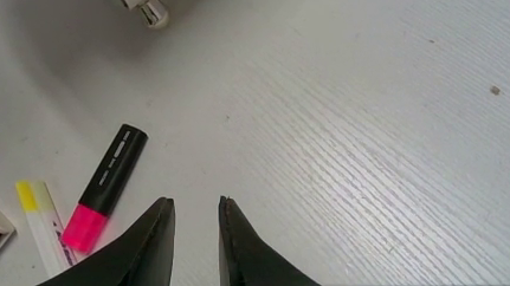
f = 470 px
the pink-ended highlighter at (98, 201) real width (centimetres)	2.6
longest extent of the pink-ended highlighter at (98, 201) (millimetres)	105
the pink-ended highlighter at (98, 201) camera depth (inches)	14.1
